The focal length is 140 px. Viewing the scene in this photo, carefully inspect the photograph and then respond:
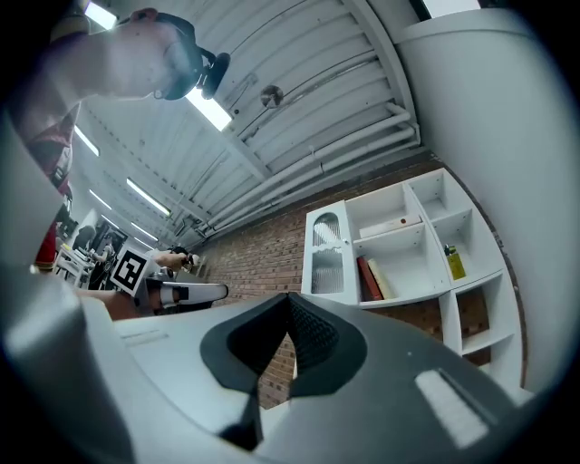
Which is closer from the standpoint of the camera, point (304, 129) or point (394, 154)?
point (394, 154)

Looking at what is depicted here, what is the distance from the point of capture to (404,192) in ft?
2.292

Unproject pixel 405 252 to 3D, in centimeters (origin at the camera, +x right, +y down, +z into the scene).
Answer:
(69.9, 14.8, 68.5)

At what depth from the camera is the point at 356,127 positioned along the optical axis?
49.21 inches

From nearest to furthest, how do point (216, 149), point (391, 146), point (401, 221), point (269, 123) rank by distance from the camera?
point (401, 221) < point (391, 146) < point (269, 123) < point (216, 149)

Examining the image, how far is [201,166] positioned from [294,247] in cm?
195.7

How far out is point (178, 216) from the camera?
3.023m

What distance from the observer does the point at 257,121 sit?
52.50 inches

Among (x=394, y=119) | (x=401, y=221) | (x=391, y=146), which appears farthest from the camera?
(x=391, y=146)

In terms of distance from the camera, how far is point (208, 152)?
1.677 metres

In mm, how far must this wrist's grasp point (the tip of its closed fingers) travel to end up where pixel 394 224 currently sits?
741

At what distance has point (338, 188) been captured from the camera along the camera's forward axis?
4.839 feet

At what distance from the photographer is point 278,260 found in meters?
1.422

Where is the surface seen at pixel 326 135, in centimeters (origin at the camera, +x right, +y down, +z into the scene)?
(41.9, -108.2, 139.1)

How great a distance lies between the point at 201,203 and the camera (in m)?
2.619

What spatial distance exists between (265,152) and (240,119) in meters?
0.518

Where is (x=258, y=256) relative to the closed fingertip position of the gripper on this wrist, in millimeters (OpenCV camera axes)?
(-390, 304, 1547)

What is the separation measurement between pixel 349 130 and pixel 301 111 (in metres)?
0.577

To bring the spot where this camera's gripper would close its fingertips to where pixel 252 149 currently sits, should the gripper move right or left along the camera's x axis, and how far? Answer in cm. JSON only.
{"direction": "left", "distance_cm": 50.0}

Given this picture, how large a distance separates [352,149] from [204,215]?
10.087ft

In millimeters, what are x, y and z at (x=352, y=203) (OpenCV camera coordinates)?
(419, -169, 882)

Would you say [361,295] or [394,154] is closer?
[361,295]

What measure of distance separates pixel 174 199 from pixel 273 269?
2612 mm

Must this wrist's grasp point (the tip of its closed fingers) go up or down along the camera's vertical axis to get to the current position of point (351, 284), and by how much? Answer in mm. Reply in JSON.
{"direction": "down", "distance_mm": 208}

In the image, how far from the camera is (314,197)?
165.6 cm

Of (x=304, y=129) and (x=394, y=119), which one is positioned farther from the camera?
(x=304, y=129)

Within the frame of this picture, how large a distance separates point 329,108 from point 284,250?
1615mm
